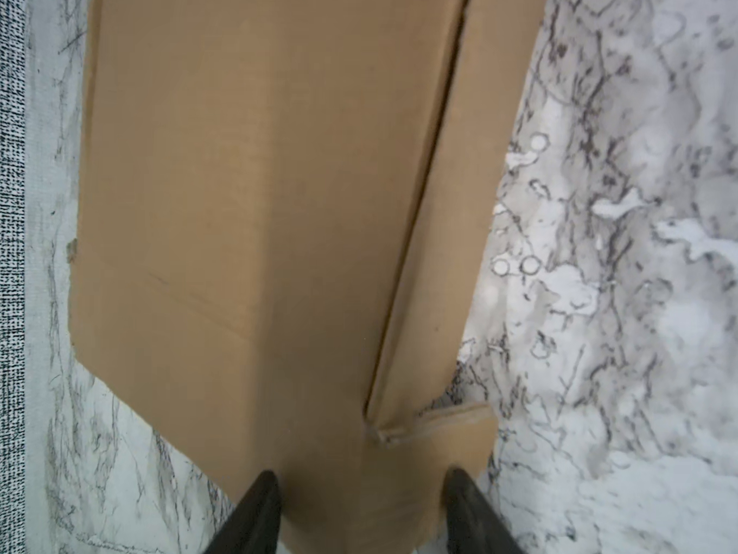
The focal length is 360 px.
[request] How far is the paper box seen at column 244, row 201 to pixel column 657, row 472? Report lengths in cm.
[reply] ~12.5 cm.
[request] How far is pixel column 631, row 186 to pixel column 189, row 470? Report lengths in cm.
[reply] ~21.3 cm.
[request] How far is pixel column 265, row 199 to pixel column 202, row 61? Report lengths in cm.
[reply] ~5.0 cm.
[request] How far is pixel column 581, row 37 to pixel column 602, row 110? Report lengths in cm.
[reply] ~1.9 cm.
[request] How much distance separates the camera from the paper box seen at column 244, row 201? Report lengths in cm.
[reply] ~10.3 cm.
[request] the depth at pixel column 189, row 470? Report lengths in cm.
[reply] ~18.2 cm.
[request] How far is pixel column 602, row 110 from where the picture was taken? Report lengths in cm.
[reply] ~9.5 cm.
